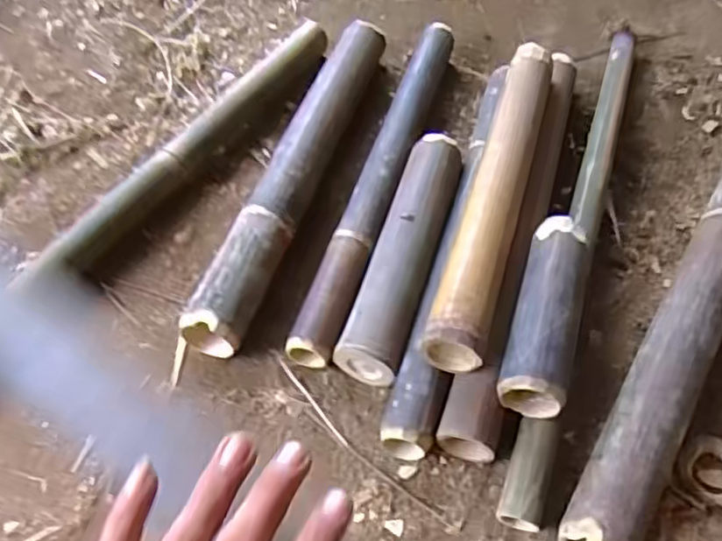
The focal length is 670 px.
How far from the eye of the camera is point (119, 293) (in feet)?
2.446

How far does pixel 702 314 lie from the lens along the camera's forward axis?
666 millimetres

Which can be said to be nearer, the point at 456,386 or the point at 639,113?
the point at 456,386

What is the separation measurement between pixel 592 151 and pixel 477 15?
1.179ft

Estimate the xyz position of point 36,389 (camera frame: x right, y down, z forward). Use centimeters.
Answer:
(-32.0, 11.8, 65.8)

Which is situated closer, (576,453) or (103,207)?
(576,453)

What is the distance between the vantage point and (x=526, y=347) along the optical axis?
0.617 metres

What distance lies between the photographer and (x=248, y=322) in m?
0.714

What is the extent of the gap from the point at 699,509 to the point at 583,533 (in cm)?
13.4

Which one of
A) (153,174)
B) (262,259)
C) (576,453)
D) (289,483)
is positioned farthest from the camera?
(153,174)

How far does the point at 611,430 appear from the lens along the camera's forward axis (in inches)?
24.05

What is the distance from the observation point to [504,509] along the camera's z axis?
0.592 metres

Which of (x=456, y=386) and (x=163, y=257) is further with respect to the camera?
(x=163, y=257)

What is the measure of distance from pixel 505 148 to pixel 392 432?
344 millimetres

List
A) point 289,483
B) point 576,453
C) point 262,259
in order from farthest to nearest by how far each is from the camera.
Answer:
point 262,259, point 576,453, point 289,483

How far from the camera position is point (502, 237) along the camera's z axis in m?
0.687

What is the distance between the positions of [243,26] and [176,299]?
0.513 m

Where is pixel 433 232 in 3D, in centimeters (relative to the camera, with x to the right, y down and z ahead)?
(8.1, -4.3, 75.3)

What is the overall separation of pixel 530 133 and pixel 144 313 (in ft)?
1.606

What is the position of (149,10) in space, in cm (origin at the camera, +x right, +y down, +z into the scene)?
(-33.7, -41.5, 106.4)

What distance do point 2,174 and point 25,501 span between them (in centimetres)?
43.7

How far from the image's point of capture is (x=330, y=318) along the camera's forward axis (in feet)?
2.300

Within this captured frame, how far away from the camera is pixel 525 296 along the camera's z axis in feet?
2.176
